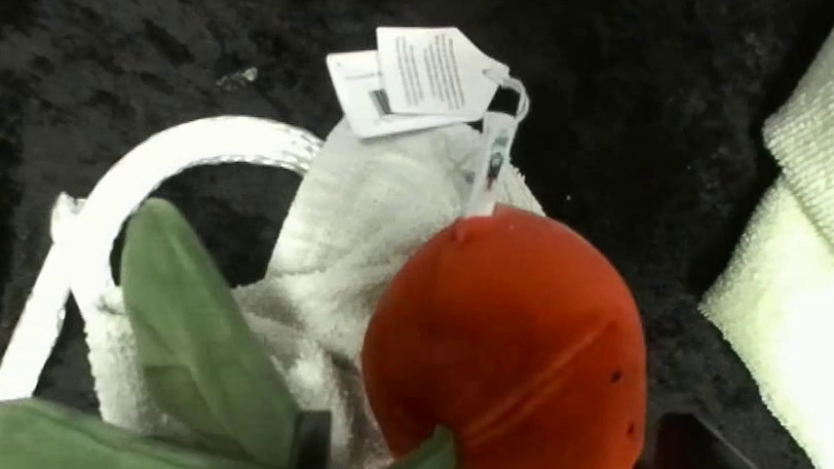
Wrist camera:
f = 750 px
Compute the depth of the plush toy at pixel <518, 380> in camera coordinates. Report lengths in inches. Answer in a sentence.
From the viewpoint of this photo, the plush toy at pixel <518, 380> is 7.1 in away.
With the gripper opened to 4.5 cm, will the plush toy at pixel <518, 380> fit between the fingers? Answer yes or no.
No
